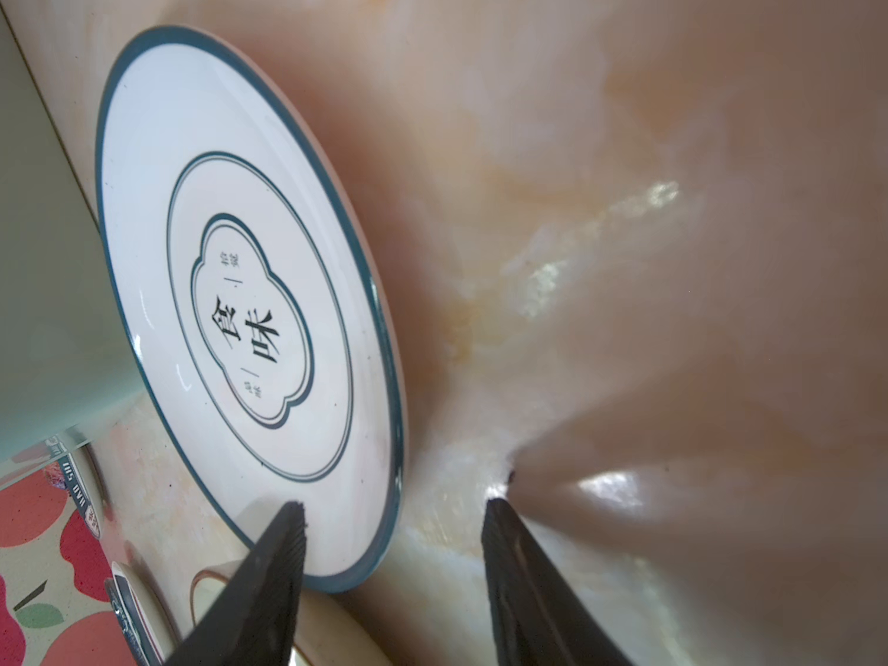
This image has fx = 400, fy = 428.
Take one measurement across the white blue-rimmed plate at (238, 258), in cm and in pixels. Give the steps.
Physical span ≈ 16.5 cm
Edges: (153, 28), (353, 586)
Span in pixels = √((353 − 153)² + (586 − 28)²) = 593 px
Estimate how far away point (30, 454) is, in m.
0.230
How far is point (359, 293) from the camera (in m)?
0.089
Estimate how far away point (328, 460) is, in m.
0.137
